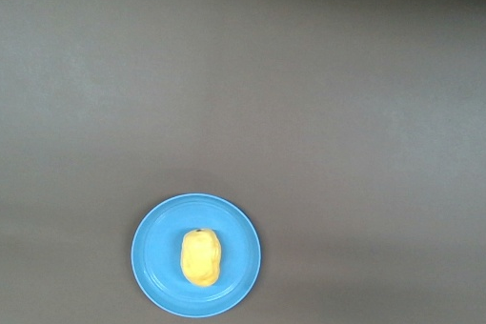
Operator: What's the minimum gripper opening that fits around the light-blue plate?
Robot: It measures about 7.9 in.
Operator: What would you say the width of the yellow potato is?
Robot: Roughly 2.3 in.
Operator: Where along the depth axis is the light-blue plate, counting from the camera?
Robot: Depth: 22.6 in.
